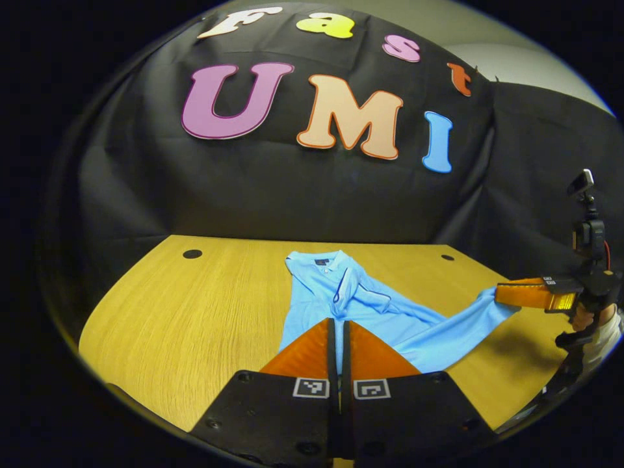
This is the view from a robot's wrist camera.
I'd like the distance from the camera to the wooden table at (199, 312). Give it in meters. Tell me briefly. It's roughly 0.293 m from the lens.
the light-blue collared shirt at (381, 312) further than 0.2 m from cam
(yes/no) yes
Tell me how far into the scene the spot at pixel (263, 154) sits, measured from the camera. Give it in meters. Tell me briefly. Looks like 0.530 m.
How far is the spot at pixel (281, 275) from where the picture was taken (meters)? Tell me briefly. I'd say 0.448 m.
Distance from camera to the spot at pixel (381, 179): does it exceed 0.45 m? (yes/no) yes
